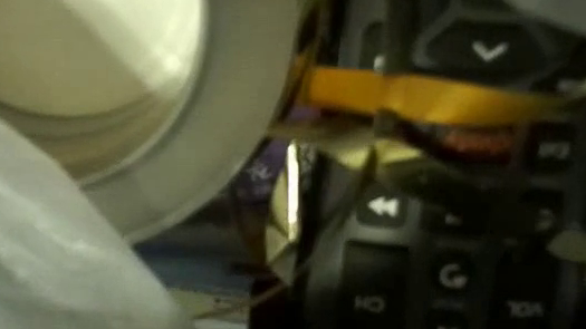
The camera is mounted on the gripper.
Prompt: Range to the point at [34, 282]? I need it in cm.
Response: 14.2 cm

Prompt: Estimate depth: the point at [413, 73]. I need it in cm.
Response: 12.0 cm

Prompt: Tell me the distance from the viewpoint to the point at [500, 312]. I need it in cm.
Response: 13.5 cm

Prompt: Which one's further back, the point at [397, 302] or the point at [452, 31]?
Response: the point at [397, 302]

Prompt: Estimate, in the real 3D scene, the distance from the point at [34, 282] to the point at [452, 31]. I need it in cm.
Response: 8.3 cm

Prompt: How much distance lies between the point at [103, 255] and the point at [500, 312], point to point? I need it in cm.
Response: 6.7 cm

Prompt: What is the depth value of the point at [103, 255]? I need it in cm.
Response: 13.5 cm

